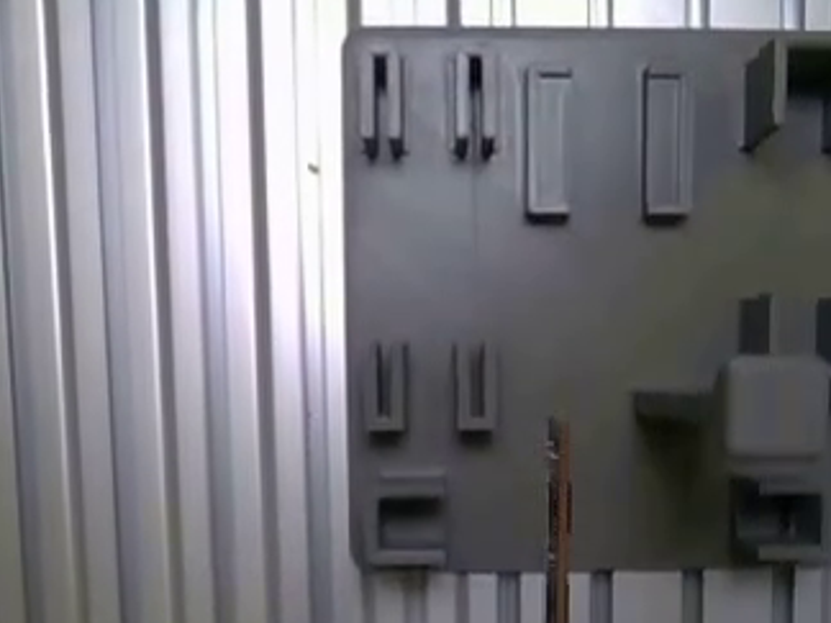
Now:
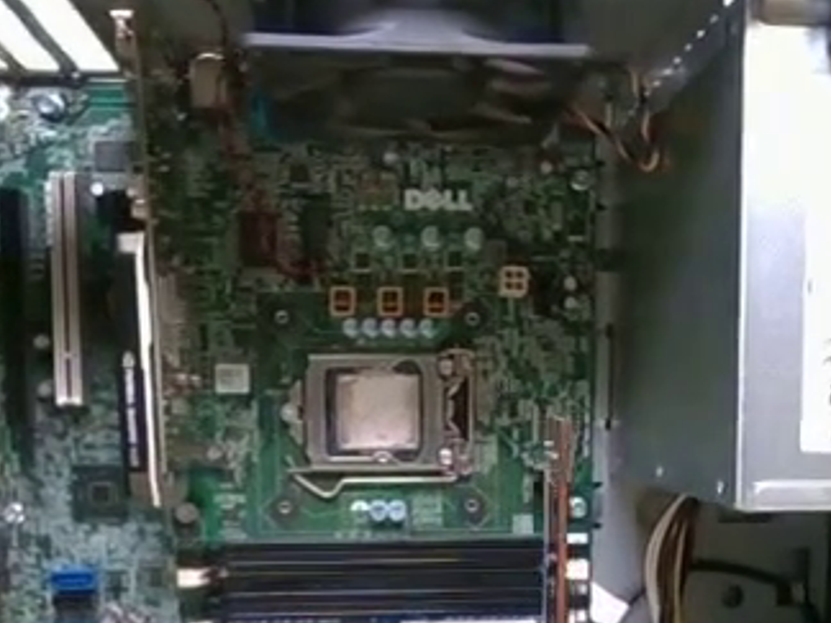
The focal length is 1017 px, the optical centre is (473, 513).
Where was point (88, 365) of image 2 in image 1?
out of view
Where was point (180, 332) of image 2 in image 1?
out of view
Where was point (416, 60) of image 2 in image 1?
out of view
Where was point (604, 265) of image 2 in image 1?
out of view
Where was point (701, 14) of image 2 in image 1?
out of view
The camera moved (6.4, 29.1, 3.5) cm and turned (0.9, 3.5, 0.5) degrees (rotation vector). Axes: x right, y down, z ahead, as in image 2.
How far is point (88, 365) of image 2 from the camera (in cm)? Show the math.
In image 1: out of view, so can't triangulate
Depth by eye ≈ 38.8 cm
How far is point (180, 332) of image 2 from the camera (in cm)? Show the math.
In image 1: out of view, so can't triangulate
Depth by eye ≈ 35.7 cm
